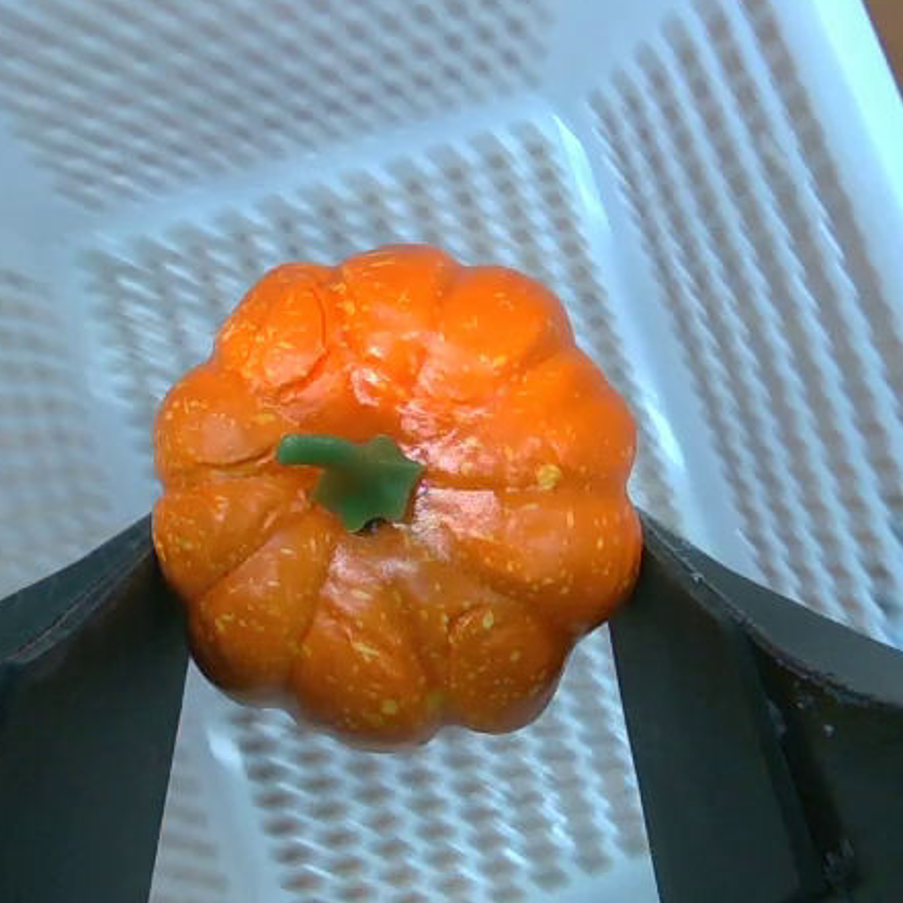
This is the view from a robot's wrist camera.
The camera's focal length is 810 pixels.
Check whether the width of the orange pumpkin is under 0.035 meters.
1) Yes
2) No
2)
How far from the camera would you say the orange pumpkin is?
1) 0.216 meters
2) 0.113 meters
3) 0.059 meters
2)
